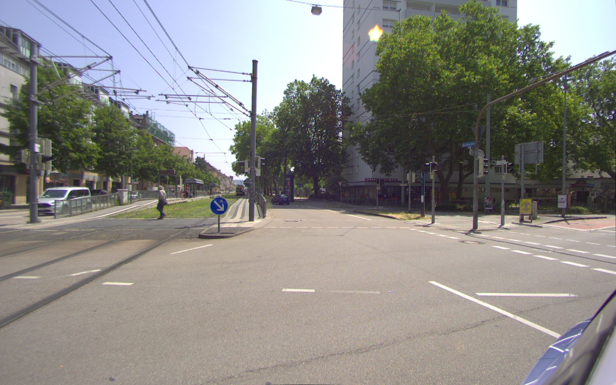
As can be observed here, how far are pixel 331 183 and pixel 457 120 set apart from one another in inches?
763

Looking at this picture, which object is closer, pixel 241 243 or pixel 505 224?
pixel 241 243

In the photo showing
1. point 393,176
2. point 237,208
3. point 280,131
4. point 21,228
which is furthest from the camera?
point 280,131

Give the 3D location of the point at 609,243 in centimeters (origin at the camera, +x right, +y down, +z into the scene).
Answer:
(980, 169, 1023)

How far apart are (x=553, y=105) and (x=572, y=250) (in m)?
27.9

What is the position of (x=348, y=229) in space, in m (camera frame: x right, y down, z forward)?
(1.82, 1.59, 13.01)

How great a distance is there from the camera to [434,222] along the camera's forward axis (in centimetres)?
1717

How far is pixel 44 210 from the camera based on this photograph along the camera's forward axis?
19.5m

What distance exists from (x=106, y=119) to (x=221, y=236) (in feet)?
145

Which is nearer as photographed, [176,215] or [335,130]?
[176,215]

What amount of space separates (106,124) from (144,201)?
79.0 ft

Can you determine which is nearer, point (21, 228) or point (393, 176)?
point (21, 228)

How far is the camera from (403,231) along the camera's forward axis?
12.8 meters

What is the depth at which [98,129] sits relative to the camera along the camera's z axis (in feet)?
146

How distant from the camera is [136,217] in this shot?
59.5 feet

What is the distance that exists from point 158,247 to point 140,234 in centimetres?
321

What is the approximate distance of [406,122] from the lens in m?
30.7

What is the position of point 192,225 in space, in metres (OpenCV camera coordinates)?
(-4.92, 1.56, 14.14)

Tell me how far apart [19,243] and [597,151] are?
49778mm

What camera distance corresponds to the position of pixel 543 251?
843cm

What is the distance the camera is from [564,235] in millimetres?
12573

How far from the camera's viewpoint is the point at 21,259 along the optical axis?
6864mm

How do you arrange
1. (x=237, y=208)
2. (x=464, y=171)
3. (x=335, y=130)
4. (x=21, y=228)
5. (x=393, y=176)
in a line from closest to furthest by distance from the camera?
(x=21, y=228) < (x=237, y=208) < (x=464, y=171) < (x=393, y=176) < (x=335, y=130)
